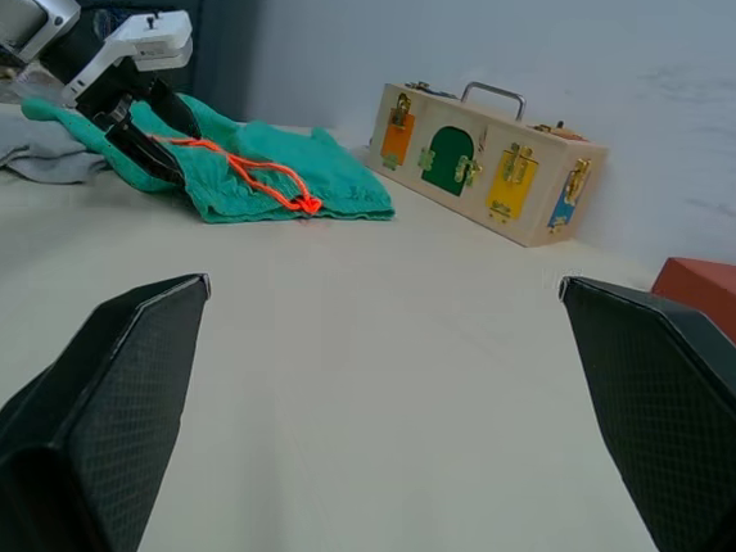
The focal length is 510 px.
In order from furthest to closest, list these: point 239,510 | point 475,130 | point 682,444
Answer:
point 475,130 > point 239,510 > point 682,444

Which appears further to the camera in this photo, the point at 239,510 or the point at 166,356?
the point at 239,510

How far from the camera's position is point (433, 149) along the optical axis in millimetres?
663

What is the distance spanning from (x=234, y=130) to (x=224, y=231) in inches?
7.92

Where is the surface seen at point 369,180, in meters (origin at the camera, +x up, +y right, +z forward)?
(0.114, 0.002, 0.599)

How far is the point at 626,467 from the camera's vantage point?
0.261 feet

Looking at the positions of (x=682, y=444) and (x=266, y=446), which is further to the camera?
(x=266, y=446)

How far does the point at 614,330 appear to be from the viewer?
0.08m

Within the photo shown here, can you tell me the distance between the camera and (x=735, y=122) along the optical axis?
1.844ft

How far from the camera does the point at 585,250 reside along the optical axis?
2.079 feet

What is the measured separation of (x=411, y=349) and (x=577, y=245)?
414 mm

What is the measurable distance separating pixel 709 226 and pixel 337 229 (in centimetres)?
43.8

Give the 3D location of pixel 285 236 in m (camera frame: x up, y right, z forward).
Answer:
(0.035, -0.072, 0.440)

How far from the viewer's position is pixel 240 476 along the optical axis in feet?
0.66

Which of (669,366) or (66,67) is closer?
(669,366)

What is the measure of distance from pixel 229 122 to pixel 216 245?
24.5 centimetres

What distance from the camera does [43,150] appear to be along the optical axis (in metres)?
0.45

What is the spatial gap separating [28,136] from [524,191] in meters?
0.53

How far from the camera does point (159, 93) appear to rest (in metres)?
0.41

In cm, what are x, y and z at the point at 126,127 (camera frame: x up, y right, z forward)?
(11.6, -18.9, 38.5)

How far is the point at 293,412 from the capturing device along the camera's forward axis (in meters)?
0.24

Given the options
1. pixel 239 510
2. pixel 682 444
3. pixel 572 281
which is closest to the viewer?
pixel 682 444

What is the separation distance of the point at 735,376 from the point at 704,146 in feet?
2.12
